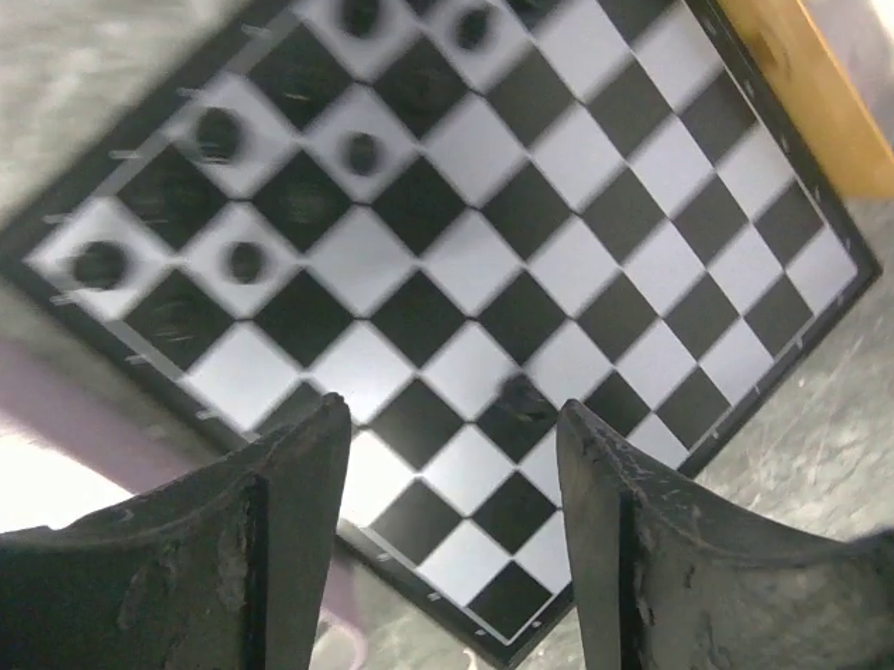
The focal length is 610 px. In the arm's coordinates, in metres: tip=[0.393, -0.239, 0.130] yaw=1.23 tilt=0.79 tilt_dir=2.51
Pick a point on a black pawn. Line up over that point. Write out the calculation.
Black pawn: pixel (102, 261)
Where the gripper would land: (388, 344)
Gap right in the image ≈ -0.102 m
Gap up in the image ≈ 0.032 m
Image right, in the arm's axes = (cos(yaw), sin(yaw)) = (cos(1.23), sin(1.23)) = (0.334, 0.942)
Image up, in the arm's axes = (-sin(yaw), cos(yaw)) = (-0.942, 0.334)
Move = gap right * image right + gap up * image up = -0.102 * (0.334, 0.942) + 0.032 * (-0.942, 0.334) = (-0.064, -0.085) m
Goal = tip + move = (0.393, -0.239) + (-0.064, -0.085) = (0.329, -0.324) m
Distance to move = sqrt((-0.064)^2 + (-0.085)^2) = 0.106 m
Lined up to begin with (within 0.02 m)? 0.106 >= 0.02, so no
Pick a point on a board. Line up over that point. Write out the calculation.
Board: pixel (463, 208)
Where the gripper would land: (388, 344)
Gap right in the image ≈ 0.030 m
Gap up in the image ≈ 0.054 m
Image right, in the arm's axes = (cos(yaw), sin(yaw)) = (cos(1.23), sin(1.23)) = (0.334, 0.942)
Image up, in the arm's axes = (-sin(yaw), cos(yaw)) = (-0.942, 0.334)
Move = gap right * image right + gap up * image up = 0.030 * (0.334, 0.942) + 0.054 * (-0.942, 0.334) = (-0.041, 0.046) m
Goal = tip + move = (0.393, -0.239) + (-0.041, 0.046) = (0.352, -0.193) m
Distance to move = sqrt((-0.041)^2 + 0.046^2) = 0.062 m
Lined up to begin with (within 0.02 m)? 0.062 >= 0.02, so no
